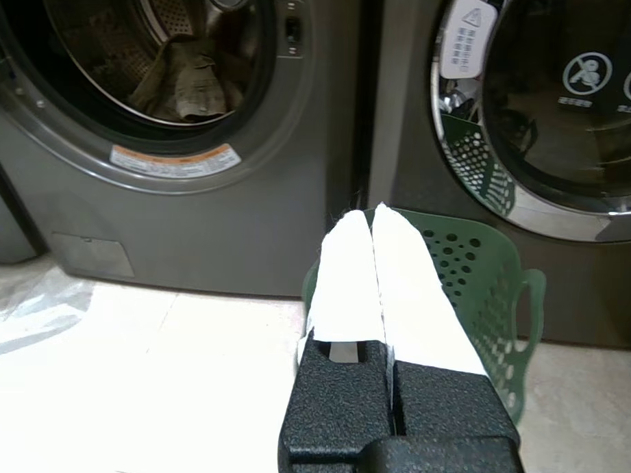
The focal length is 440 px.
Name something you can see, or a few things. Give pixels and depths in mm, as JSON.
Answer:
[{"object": "basket", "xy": [490, 287], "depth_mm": 733}]

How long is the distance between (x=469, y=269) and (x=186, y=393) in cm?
56.7

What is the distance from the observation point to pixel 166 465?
2.427ft

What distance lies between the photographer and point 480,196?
2.236 feet

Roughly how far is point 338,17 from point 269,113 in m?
0.192

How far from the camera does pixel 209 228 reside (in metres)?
0.865

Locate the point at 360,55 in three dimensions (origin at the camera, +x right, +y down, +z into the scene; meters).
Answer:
(0.066, -0.261, 0.640)

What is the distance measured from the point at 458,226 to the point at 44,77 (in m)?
0.726

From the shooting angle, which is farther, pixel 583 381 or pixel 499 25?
pixel 583 381

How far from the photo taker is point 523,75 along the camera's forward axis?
1.832ft

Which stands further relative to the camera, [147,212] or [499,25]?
[147,212]

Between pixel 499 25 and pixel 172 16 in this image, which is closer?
pixel 499 25

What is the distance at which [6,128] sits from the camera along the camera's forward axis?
2.561 ft

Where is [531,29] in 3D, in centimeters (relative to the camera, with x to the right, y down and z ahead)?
(26.1, -25.0, 52.2)

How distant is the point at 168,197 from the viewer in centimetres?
82.4

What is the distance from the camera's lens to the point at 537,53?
54.0 cm

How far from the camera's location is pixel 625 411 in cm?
79.0

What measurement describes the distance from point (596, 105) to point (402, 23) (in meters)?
0.277
